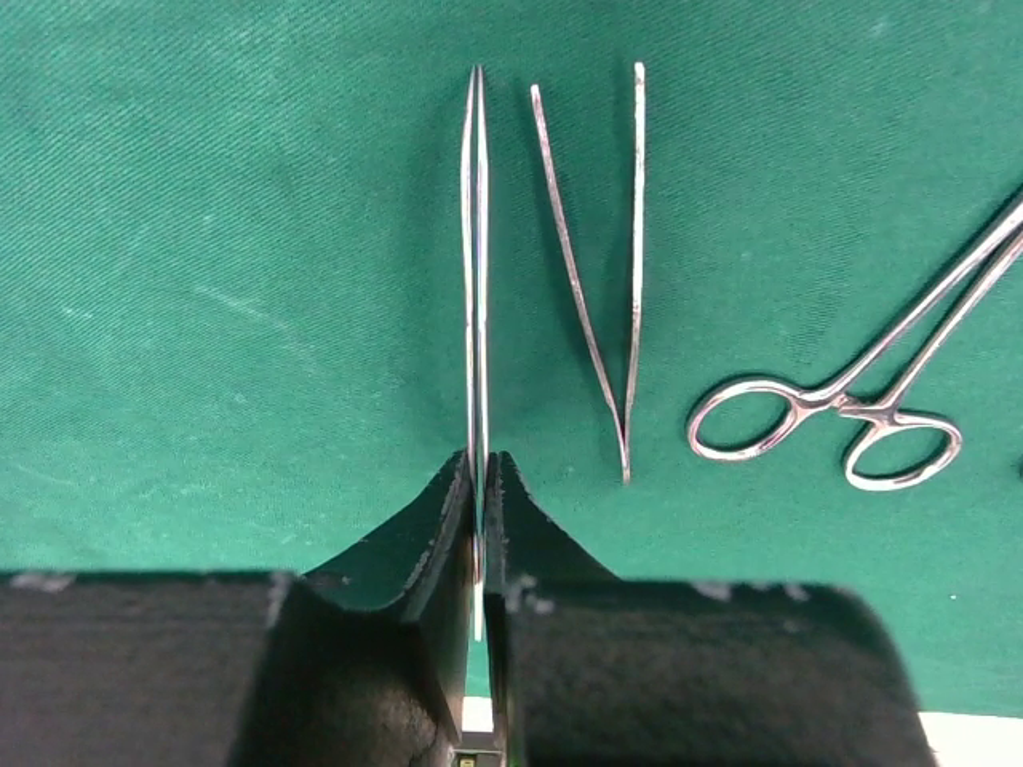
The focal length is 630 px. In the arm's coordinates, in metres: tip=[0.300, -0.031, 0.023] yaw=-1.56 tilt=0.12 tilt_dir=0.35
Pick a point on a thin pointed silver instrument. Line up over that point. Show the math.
Thin pointed silver instrument: at (624, 419)
Spot straight below the gripper: (489, 439)
Gap right in the picture ~ 0.032 m
Gap up in the picture ~ 0.009 m
Picture right, in the arm's axes = (cos(yaw), sin(yaw)) = (cos(-1.56), sin(-1.56)) = (0.011, -1.000)
Picture up, in the arm's axes = (-sin(yaw), cos(yaw)) = (1.000, 0.011)
Move = gap right * picture right + gap up * picture up = 0.032 * (0.011, -1.000) + 0.009 * (1.000, 0.011) = (0.009, -0.032) m
Goal = tip + move = (0.300, -0.031) + (0.009, -0.032) = (0.309, -0.063) m
Distance to move = sqrt(0.009**2 + (-0.032)**2) = 0.033 m
Lined up to begin with (within 0.02 m)? 0.033 >= 0.02, so no
